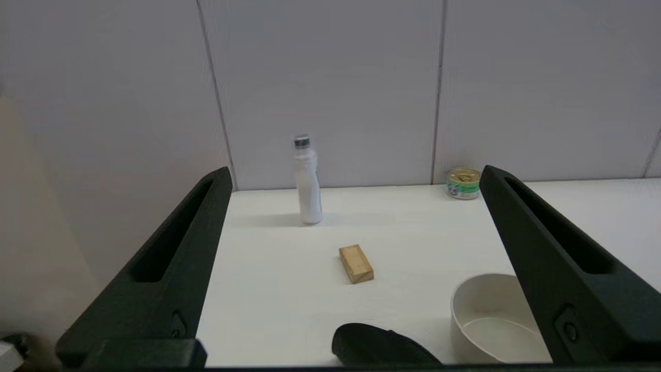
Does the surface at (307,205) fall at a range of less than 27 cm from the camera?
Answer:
No
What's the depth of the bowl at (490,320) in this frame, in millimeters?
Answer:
358 mm
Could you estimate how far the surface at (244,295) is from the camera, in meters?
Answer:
0.423 m
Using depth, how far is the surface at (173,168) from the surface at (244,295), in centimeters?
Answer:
37.9 cm
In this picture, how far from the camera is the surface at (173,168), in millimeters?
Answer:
679 mm
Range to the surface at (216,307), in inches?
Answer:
16.1 in
